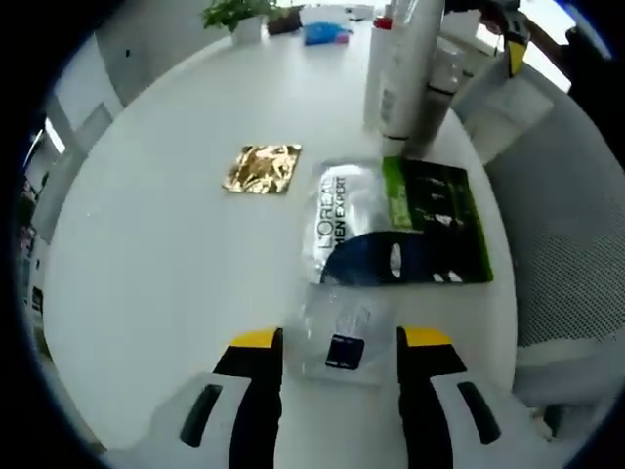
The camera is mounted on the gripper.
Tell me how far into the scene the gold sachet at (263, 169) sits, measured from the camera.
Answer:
about 17.9 cm
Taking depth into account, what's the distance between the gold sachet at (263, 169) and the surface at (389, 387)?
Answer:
about 20.6 cm
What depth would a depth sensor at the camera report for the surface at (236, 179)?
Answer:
about 17.5 cm
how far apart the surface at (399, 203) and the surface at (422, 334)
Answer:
about 10.4 cm
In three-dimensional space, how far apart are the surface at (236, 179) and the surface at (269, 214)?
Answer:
about 5.6 cm
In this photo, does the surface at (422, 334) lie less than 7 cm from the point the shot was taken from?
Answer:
no
